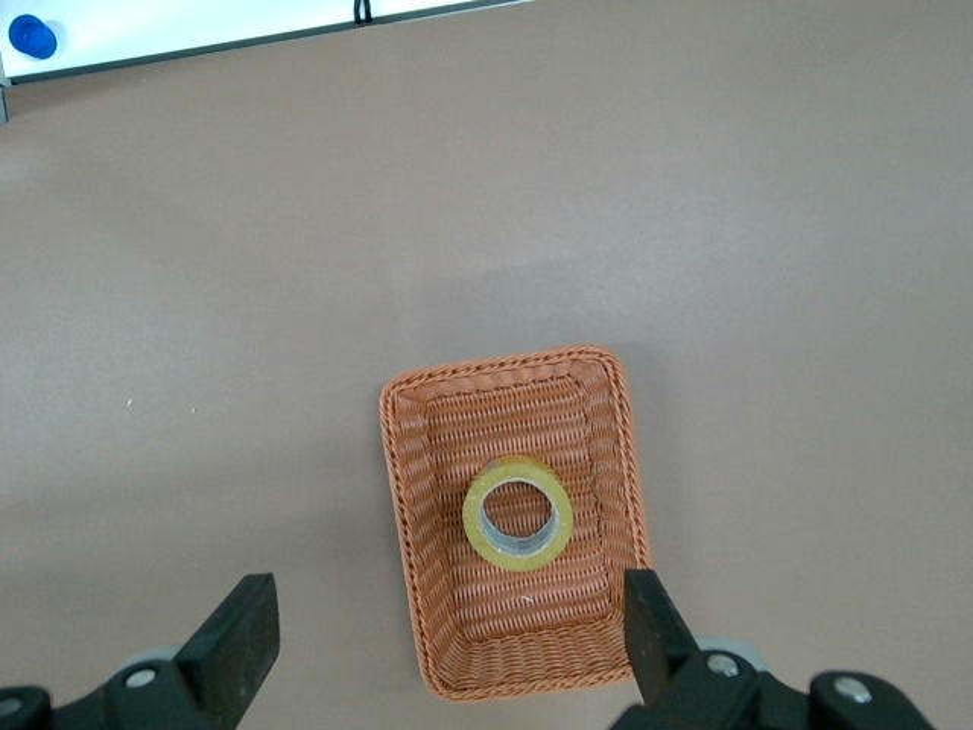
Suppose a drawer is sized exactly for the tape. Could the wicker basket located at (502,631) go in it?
no
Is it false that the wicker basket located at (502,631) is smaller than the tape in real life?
yes
